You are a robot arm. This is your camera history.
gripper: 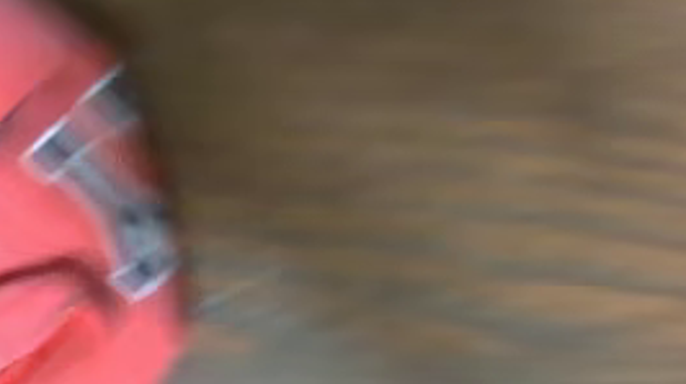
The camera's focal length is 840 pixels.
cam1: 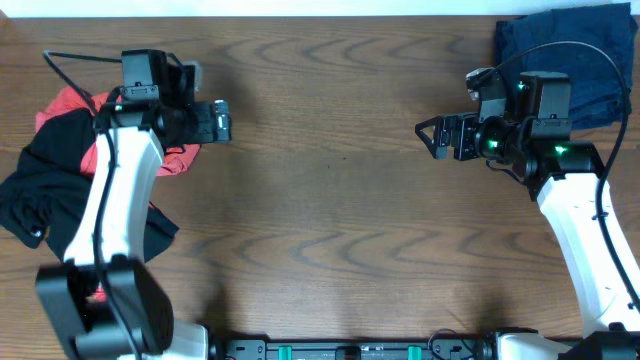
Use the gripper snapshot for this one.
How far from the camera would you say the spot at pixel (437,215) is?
Approximately 248 millimeters.
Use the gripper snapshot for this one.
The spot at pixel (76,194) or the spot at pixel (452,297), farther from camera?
The spot at pixel (452,297).
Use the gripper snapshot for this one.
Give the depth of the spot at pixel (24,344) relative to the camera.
Approximately 200 millimeters.
